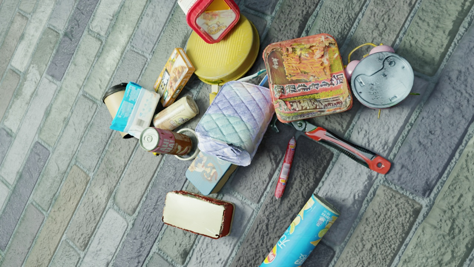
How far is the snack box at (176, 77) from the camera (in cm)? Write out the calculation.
Edge pixels: (187, 56), (161, 102)
Physical span: about 14.1 cm
Span in the image = sqrt((187 - 161)^2 + (102 - 56)^2) = 53 px
Focal length: about 340 px
Distance = focal length * physical span / span in the image = 340 * 14.1 / 53 = 90.5 cm
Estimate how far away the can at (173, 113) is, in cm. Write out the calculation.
Edge pixels: (153, 126), (194, 100)
Physical span: about 12.8 cm
Span in the image = sqrt((194 - 153)^2 + (126 - 100)^2) = 49 px
Distance = focal length * physical span / span in the image = 340 * 12.8 / 49 = 88.8 cm
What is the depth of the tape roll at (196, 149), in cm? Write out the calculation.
Edge pixels: (186, 127), (186, 160)
Physical span: about 8.8 cm
Span in the image = 160 - 127 = 33 px
Distance = focal length * physical span / span in the image = 340 * 8.8 / 33 = 90.7 cm
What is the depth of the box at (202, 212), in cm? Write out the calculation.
Edge pixels: (164, 205), (231, 223)
Physical span: about 17.0 cm
Span in the image = sqrt((231 - 164)^2 + (223 - 205)^2) = 69 px
Distance = focal length * physical span / span in the image = 340 * 17.0 / 69 = 83.8 cm
